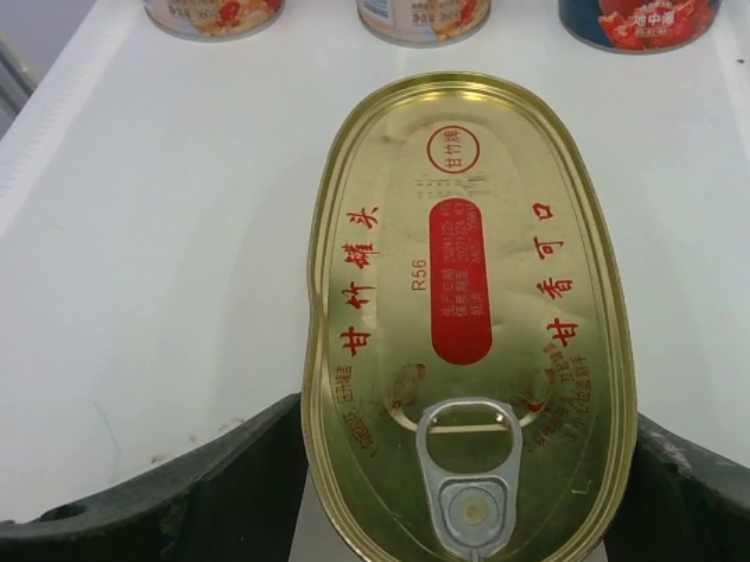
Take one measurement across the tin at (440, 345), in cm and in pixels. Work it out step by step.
Actual size ~ 6.3 cm
Edges: (308, 345), (629, 345)
Size in pixels = 629 - 308 = 321 px
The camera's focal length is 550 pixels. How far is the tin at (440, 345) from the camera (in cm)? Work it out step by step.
Distance from the camera = focal length * actual size / size in pixels = 550 * 6.3 / 321 = 10.8 cm
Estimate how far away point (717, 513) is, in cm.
7.5
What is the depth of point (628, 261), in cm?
17.9
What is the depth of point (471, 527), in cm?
9.3
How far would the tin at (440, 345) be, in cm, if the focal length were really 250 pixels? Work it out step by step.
Distance from the camera = focal length * actual size / size in pixels = 250 * 6.3 / 321 = 4.9 cm
